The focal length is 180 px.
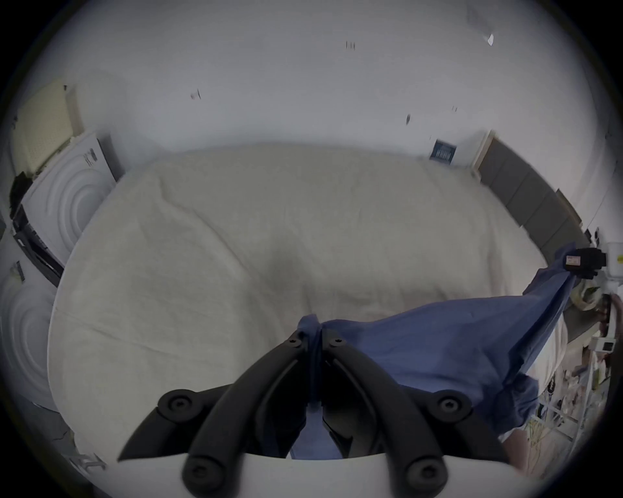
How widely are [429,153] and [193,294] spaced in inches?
47.27

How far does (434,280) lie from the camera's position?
34.4 centimetres

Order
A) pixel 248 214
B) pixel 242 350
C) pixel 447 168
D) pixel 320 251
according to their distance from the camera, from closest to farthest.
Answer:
pixel 242 350
pixel 320 251
pixel 248 214
pixel 447 168

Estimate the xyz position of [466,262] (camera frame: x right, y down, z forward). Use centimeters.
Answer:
(41.4, 3.4, 38.3)

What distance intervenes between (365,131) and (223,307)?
899 millimetres

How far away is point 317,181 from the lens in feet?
1.694

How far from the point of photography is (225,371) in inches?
8.64

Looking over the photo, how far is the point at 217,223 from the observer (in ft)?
1.252

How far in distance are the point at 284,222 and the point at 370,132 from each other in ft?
2.273

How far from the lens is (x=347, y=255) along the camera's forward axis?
0.363 metres

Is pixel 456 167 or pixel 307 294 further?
pixel 456 167

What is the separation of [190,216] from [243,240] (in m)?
0.176

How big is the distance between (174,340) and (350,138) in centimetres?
96.3

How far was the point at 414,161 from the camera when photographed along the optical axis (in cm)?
74.2

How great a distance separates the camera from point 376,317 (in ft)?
0.961

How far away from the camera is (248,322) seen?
0.884 feet

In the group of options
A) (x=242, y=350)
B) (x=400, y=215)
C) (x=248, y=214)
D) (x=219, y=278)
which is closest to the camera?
(x=242, y=350)

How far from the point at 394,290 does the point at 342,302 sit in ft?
0.355

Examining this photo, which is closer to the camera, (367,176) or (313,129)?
(367,176)

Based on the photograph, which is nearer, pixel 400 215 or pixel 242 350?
pixel 242 350

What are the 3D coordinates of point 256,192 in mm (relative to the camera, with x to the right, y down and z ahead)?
(-147, -153, 461)

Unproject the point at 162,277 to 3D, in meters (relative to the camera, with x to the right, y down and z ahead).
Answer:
(-0.301, 0.056, 0.290)

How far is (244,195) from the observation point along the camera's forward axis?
451mm
